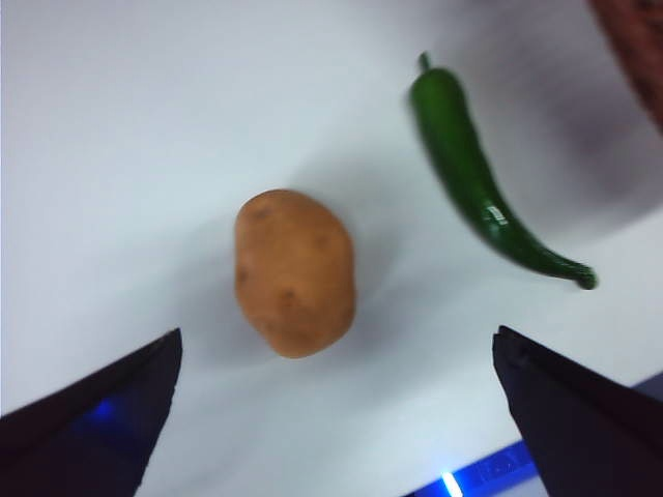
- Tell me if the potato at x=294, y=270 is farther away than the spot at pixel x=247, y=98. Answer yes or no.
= no
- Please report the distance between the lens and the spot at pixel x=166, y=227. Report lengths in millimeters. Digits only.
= 292
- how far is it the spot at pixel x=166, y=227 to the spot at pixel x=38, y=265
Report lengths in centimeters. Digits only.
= 8.1
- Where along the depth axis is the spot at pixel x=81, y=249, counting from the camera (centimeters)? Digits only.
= 29.2
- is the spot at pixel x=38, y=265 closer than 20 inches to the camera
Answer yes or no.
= yes
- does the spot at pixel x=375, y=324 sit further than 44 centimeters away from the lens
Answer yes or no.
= no
